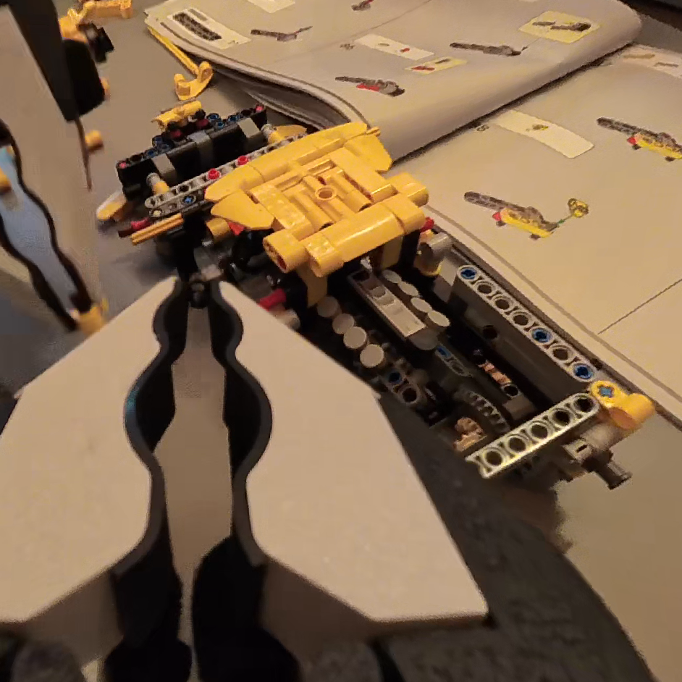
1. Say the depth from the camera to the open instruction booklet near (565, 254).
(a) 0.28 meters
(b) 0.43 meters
(a) 0.28 meters
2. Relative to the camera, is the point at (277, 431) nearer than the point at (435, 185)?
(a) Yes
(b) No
(a) Yes
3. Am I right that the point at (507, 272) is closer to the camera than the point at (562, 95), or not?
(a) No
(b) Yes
(b) Yes
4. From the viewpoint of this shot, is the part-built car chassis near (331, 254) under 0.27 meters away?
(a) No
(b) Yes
(b) Yes
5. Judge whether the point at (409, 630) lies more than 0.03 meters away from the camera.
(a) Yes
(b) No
(a) Yes
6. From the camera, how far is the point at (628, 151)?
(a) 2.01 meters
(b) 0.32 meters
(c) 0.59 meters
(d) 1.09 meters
(b) 0.32 meters
